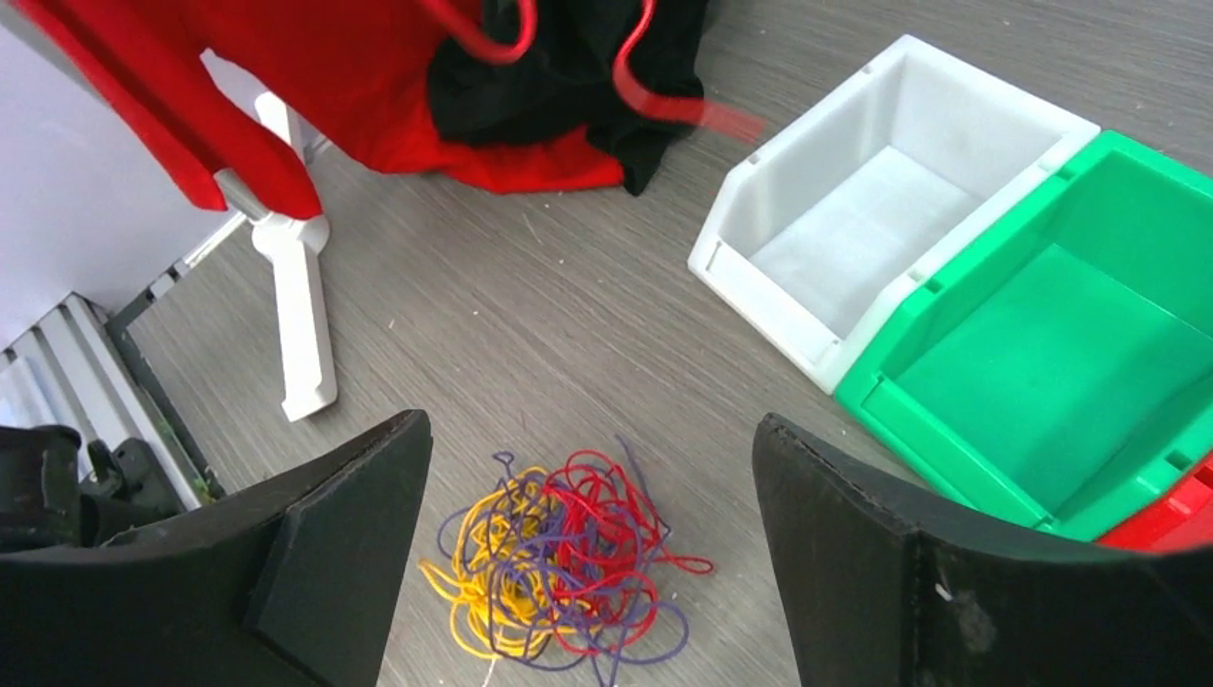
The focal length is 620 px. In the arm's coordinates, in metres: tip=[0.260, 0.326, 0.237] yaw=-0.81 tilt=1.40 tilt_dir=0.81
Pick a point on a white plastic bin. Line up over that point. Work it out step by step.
White plastic bin: pixel (881, 182)
Spot straight below the gripper: (695, 579)
Offset right in the image: about 0.145 m
Offset up in the image: about 0.243 m
Image right, in the arm's axes = (cos(yaw), sin(yaw)) = (cos(-0.81), sin(-0.81)) = (0.689, -0.724)
Image up, in the arm's axes = (-sin(yaw), cos(yaw)) = (0.724, 0.689)
Move = offset right * image right + offset up * image up = 0.145 * (0.689, -0.724) + 0.243 * (0.724, 0.689) = (0.276, 0.062) m
Target = tip + move = (0.260, 0.326) + (0.276, 0.062) = (0.536, 0.388) m
Length of the move = sqrt(0.276^2 + 0.062^2) = 0.283 m
Already lined up (within 0.02 m)? 0.283 >= 0.02, so no
